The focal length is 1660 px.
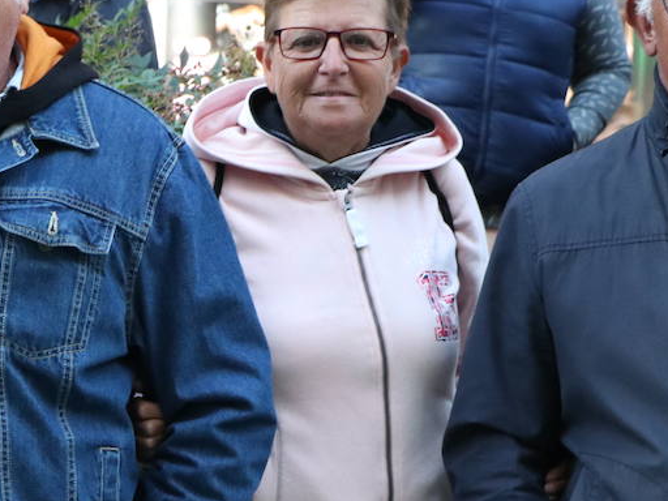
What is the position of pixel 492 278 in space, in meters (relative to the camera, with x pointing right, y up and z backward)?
(0.26, -0.05, -2.77)

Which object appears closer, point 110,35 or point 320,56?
point 320,56

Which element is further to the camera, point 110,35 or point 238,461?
point 110,35

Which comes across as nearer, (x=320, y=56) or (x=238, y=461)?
(x=238, y=461)

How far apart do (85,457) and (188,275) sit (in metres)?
0.33

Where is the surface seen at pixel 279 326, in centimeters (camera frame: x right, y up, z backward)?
(-10, -13, -293)

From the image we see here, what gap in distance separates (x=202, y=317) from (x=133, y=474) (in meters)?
0.27

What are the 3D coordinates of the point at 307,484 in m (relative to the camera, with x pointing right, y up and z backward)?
(-0.05, -0.41, -2.90)

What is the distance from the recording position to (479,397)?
2730mm

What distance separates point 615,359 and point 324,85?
0.79 meters

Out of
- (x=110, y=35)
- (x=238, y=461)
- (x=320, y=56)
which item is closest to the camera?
(x=238, y=461)

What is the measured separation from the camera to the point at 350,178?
308 centimetres

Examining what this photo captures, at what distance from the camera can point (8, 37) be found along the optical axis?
2556 mm

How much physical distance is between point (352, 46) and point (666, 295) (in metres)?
0.81

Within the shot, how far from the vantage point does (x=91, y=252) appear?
2500 mm

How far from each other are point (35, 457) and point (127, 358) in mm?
284

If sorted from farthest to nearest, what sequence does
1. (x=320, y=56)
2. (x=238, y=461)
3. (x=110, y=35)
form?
1. (x=110, y=35)
2. (x=320, y=56)
3. (x=238, y=461)

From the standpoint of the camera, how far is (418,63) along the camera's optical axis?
4674 millimetres

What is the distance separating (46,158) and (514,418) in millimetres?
852

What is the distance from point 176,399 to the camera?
2589 millimetres

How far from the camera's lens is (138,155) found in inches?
103

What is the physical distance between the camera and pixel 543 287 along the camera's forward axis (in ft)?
8.84

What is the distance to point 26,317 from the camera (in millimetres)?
2445
